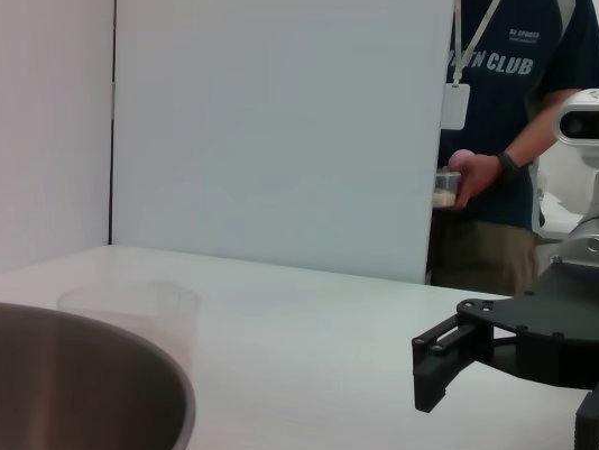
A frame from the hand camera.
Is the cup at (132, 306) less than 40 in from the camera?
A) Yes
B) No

A)

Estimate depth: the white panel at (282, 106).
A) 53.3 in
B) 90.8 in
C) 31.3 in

C)

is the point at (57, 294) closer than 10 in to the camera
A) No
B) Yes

A)

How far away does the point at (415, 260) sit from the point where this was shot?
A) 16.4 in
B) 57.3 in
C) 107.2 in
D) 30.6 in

D)

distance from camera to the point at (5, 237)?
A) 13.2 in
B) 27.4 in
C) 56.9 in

B)

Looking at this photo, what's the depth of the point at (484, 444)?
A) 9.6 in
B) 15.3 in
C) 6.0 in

B)

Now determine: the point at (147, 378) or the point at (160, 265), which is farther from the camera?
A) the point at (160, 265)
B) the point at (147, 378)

A)

